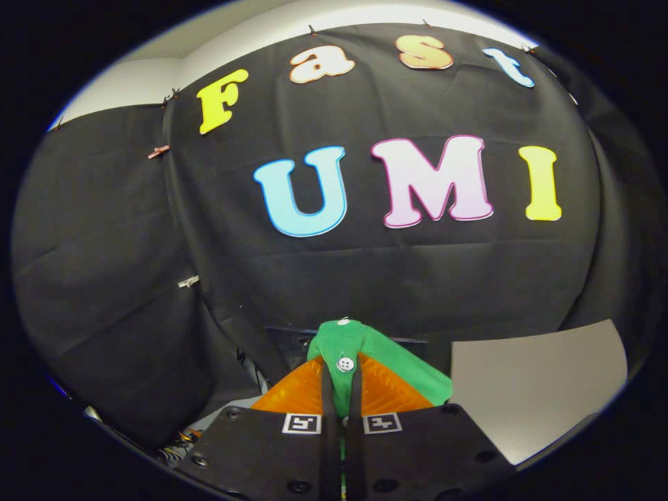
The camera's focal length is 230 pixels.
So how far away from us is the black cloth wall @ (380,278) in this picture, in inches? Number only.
30.1

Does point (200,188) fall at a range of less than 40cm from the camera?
No

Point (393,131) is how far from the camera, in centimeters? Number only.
62.0

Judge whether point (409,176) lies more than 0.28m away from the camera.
Yes

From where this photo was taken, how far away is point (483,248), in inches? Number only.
25.4

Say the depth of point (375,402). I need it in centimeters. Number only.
7.6

